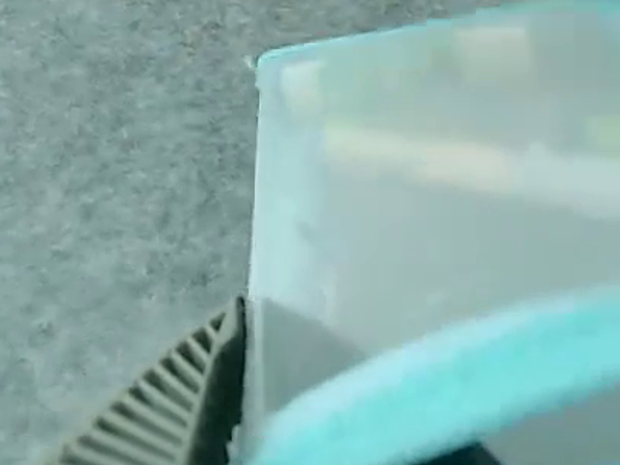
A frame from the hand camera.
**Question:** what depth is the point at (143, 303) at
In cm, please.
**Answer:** About 24.2 cm

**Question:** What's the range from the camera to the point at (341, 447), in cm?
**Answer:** About 7.9 cm

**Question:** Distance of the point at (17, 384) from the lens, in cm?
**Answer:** About 23.3 cm

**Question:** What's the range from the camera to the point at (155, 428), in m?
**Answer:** About 0.093 m

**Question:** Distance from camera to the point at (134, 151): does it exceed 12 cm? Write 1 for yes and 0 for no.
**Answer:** 1

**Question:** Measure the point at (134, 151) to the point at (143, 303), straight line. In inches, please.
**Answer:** About 2.3 in

